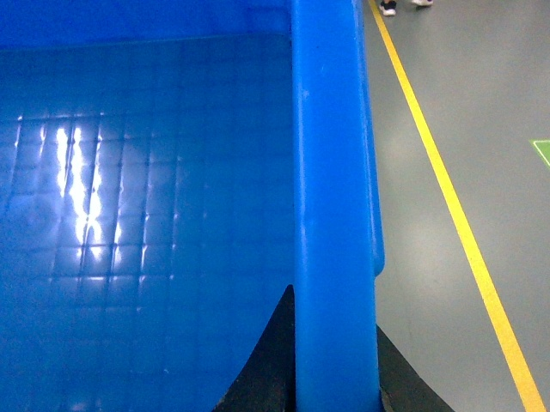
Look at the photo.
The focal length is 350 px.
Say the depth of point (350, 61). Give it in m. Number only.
0.078

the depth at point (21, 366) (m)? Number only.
0.225

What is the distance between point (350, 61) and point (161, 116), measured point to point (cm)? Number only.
21.8

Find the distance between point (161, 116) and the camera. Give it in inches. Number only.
10.4

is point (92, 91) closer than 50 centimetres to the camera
yes

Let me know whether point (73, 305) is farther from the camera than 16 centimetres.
yes

